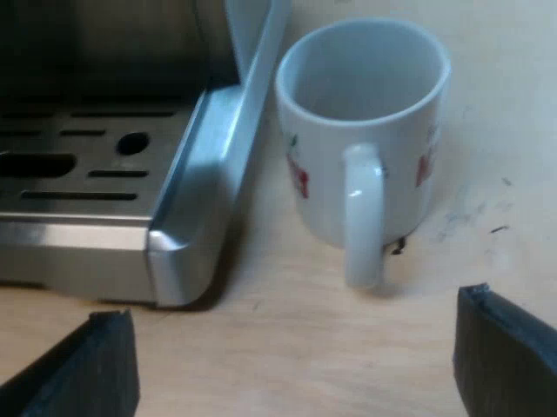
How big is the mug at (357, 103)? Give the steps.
Actual size ≈ 12.3 cm
Edges: (336, 245), (371, 19)
Size in pixels = √((371 − 336)² + (245 − 19)²) = 229 px
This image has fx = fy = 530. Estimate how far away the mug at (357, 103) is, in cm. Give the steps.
Distance from the camera = focal length × actual size / size in pixels = 530 × 12.3 / 229 = 28.5 cm
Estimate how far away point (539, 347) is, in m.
0.078
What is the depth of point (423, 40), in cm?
26.6
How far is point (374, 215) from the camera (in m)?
0.232
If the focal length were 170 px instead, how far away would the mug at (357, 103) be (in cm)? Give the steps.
Distance from the camera = focal length × actual size / size in pixels = 170 × 12.3 / 229 = 9.1 cm
